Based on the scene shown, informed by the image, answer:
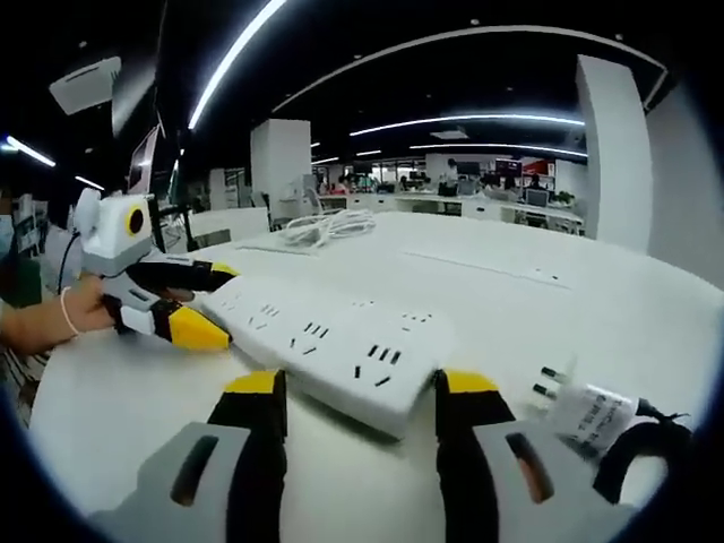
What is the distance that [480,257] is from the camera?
35.8cm

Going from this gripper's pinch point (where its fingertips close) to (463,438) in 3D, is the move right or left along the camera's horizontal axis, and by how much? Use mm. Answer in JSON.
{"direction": "right", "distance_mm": 21}

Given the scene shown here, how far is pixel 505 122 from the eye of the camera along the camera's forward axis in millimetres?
3512

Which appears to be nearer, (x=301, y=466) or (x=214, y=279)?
(x=301, y=466)

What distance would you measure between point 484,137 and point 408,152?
187.4 centimetres

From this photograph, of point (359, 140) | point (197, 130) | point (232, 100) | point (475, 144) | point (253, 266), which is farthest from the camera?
point (359, 140)

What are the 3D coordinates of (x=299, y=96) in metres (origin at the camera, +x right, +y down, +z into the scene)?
(-1.119, -3.126, 3.387)

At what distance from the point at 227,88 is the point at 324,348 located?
4.373 meters

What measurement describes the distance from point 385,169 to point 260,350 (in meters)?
5.803

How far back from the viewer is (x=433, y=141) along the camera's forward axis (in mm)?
4869

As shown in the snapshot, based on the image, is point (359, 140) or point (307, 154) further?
point (359, 140)

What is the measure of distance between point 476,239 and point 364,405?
483mm

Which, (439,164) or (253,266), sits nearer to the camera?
(253,266)

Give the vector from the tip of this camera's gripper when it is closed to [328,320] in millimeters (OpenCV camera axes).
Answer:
(-32, -24, 18)

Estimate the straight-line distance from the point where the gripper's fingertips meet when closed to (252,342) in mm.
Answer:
83

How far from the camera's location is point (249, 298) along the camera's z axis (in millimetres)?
177

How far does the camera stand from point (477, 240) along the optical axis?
18.66 inches

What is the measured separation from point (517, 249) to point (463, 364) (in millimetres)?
371

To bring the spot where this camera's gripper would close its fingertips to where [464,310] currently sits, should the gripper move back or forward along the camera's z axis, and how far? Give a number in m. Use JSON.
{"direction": "forward", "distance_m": 0.076}

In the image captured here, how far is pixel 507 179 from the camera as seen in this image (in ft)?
13.864

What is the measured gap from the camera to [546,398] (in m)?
0.092

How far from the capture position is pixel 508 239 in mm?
482

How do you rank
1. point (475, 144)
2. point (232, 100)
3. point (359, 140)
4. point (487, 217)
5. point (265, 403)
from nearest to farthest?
point (265, 403) < point (487, 217) < point (232, 100) < point (475, 144) < point (359, 140)

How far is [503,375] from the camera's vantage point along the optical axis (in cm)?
12.1

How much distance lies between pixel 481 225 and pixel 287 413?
0.731 m

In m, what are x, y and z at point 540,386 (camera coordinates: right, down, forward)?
(0.098, 0.064, 0.092)

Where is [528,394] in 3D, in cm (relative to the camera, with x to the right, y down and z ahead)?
(9.9, 7.3, 10.1)
